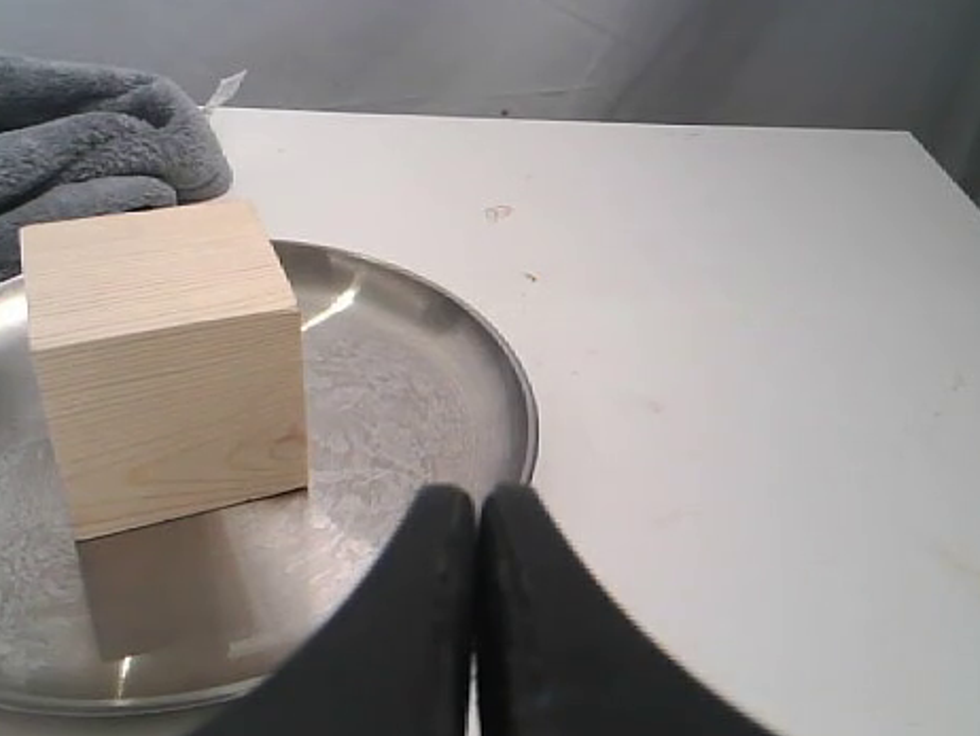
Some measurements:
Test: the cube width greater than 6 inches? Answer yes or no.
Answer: No.
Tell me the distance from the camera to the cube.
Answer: The camera is 13.2 inches from the cube.
